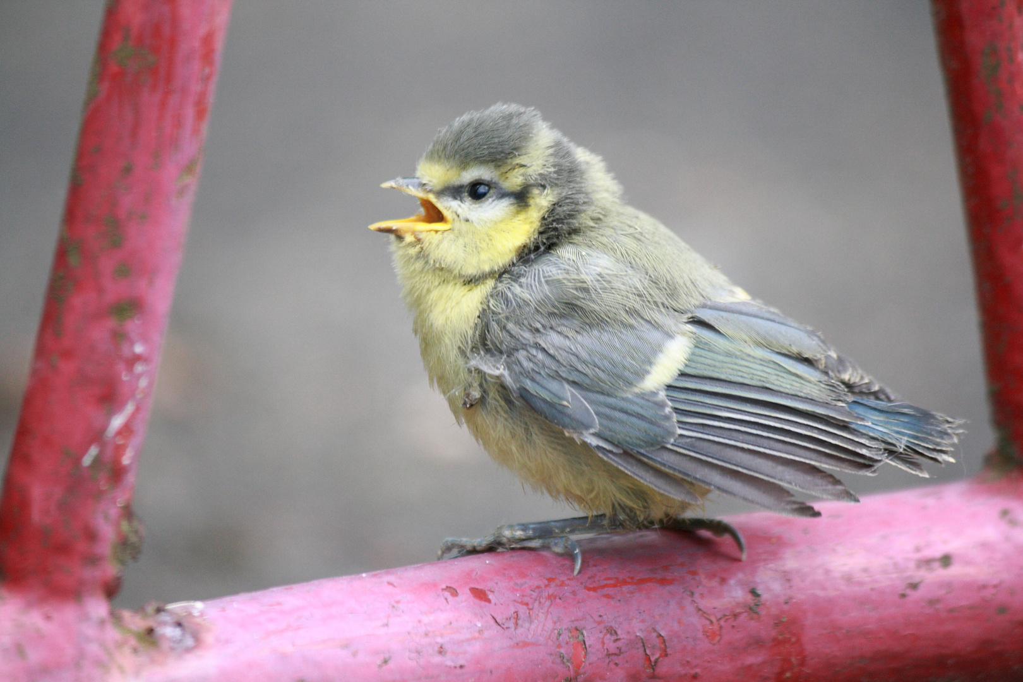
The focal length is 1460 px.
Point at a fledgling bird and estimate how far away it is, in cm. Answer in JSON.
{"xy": [620, 350], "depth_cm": 21.0}
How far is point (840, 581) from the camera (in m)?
0.204
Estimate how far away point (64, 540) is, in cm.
15.8
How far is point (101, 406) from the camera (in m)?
0.156
